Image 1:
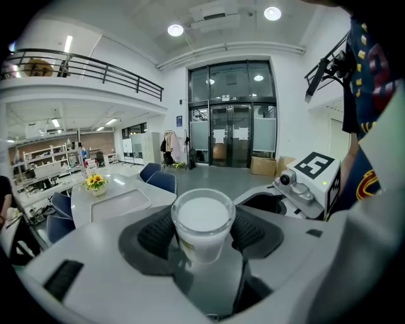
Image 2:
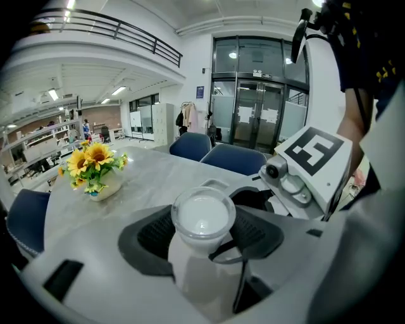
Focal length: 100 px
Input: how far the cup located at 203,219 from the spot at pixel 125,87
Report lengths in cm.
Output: 492 centimeters
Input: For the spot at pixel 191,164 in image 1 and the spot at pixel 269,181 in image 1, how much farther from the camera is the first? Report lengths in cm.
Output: 149 centimeters
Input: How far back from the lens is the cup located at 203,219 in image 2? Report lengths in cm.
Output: 7 centimeters
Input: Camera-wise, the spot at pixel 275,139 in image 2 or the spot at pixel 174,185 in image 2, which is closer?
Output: the spot at pixel 174,185 in image 2
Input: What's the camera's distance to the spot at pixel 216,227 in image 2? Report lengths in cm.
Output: 7 centimeters
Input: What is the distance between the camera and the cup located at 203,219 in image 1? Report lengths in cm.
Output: 7 centimeters
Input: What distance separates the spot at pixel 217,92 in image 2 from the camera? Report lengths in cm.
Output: 318 centimeters
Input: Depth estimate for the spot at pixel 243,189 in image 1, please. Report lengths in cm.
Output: 219 centimeters
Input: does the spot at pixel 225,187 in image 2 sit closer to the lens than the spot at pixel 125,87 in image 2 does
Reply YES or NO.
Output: YES
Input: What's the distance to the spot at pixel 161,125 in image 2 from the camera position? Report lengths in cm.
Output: 375 centimeters
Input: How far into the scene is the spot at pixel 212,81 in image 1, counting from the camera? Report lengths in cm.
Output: 346 centimeters
